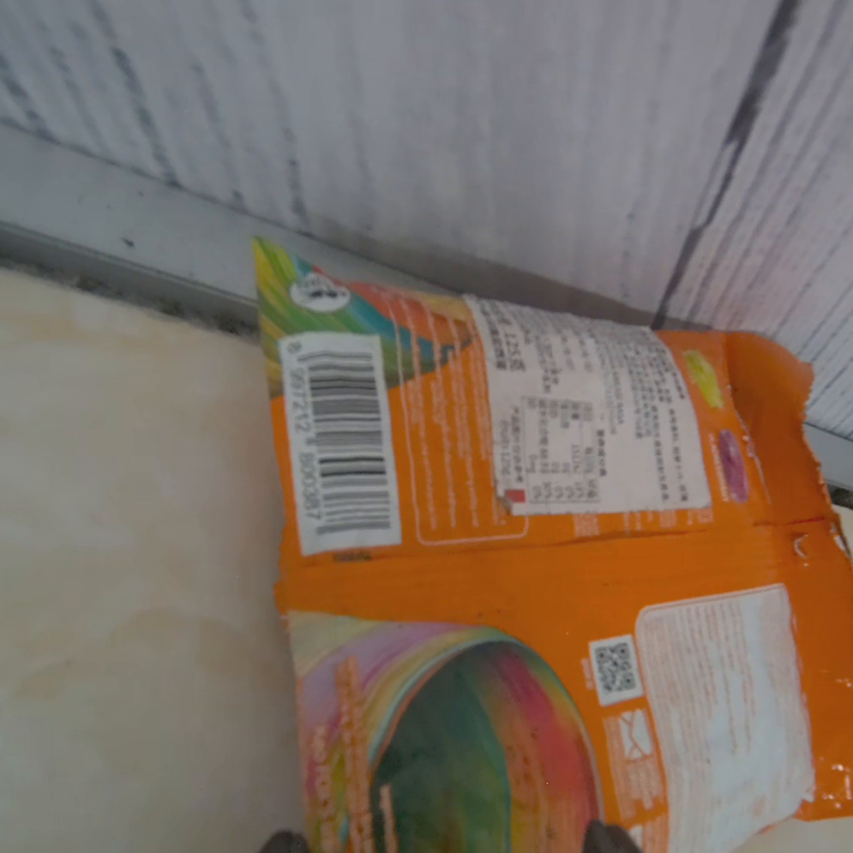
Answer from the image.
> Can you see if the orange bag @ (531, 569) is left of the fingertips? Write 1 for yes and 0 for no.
0
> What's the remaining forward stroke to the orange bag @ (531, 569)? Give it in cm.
3.0
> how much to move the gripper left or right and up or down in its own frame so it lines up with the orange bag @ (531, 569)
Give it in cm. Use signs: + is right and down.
1.4, -3.0
